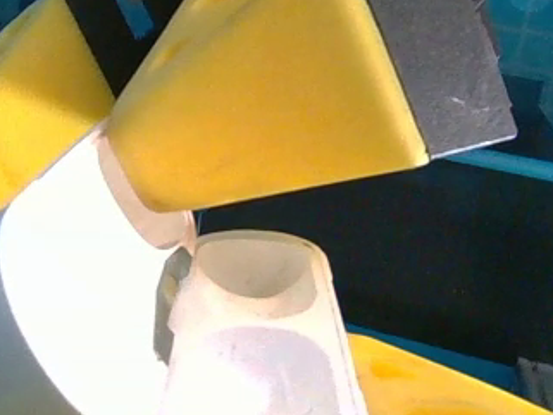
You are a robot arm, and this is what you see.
(1) Is it more than 200 cm from the camera to the spot at pixel (248, 212)? Yes or no?
Solution: No.
(2) Relative to the camera, is the spot at pixel (202, 147) nearer than the spot at pixel (533, 14)? Yes or no?
Solution: Yes.
(3) Depth of the spot at pixel (283, 42) from the viewer, in centimeters?
Solution: The depth is 8.2 cm.
(4) Could you estimate how far the spot at pixel (157, 169) is from the camera, in centimeters?
Solution: Close to 8.5 cm.
(5) Range to the spot at pixel (136, 174), in centimeters?
Solution: It's about 8.5 cm away.
(6) dist the spot at pixel (248, 212) to the spot at pixel (188, 102), in centimeters?
Solution: My estimate is 67.1 cm.
